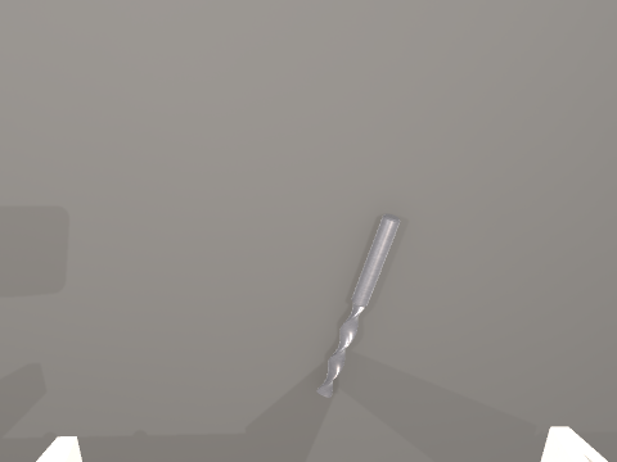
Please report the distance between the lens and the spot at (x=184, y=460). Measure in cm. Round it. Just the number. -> 24
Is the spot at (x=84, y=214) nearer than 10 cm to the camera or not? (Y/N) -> N.
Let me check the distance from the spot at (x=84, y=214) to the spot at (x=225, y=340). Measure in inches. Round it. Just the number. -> 3
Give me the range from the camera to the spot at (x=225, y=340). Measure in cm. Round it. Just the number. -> 21
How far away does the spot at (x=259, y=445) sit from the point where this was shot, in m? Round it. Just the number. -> 0.24
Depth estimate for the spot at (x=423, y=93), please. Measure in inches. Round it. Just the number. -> 7
